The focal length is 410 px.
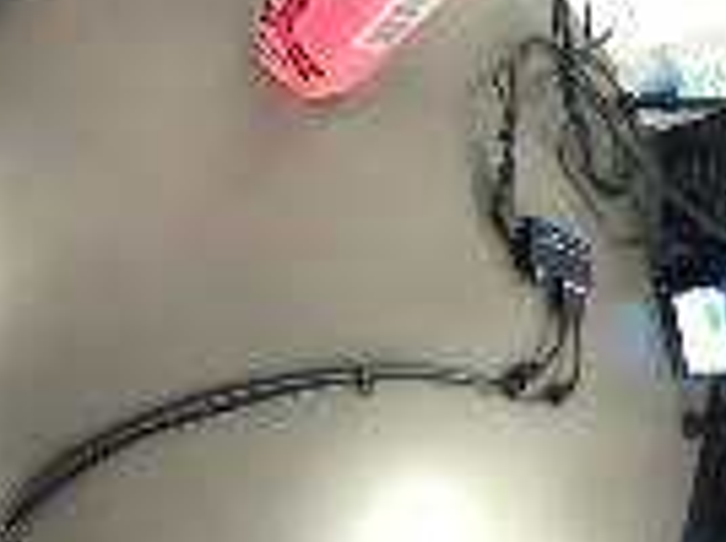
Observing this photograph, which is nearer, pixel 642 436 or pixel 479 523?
pixel 479 523

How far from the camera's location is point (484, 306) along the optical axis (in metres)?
0.259

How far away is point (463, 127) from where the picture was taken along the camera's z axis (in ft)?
0.959

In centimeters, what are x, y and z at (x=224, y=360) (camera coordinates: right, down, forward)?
(-5.9, 3.8, 16.7)

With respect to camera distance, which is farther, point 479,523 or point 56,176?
point 479,523

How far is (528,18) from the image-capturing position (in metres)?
0.412

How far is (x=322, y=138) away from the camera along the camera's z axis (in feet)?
0.733

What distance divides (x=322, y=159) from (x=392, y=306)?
88 mm

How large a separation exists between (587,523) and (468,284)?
0.748ft

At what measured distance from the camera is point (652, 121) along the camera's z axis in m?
0.506

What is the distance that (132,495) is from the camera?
0.435 ft

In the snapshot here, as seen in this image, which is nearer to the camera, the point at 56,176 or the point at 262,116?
the point at 56,176

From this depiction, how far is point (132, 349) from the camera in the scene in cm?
14.7

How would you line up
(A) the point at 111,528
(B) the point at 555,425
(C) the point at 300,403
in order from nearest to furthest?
(A) the point at 111,528, (C) the point at 300,403, (B) the point at 555,425

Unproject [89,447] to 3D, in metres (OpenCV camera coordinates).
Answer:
(-0.101, 0.063, 0.123)

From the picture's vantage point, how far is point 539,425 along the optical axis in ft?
0.864

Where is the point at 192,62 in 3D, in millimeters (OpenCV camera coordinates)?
(-87, -111, 192)

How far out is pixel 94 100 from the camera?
161 mm

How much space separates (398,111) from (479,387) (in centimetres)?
18.4

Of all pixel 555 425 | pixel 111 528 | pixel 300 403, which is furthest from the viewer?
pixel 555 425

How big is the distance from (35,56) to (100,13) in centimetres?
4.3

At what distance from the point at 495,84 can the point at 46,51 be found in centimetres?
32.2

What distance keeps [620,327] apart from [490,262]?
7.13 inches
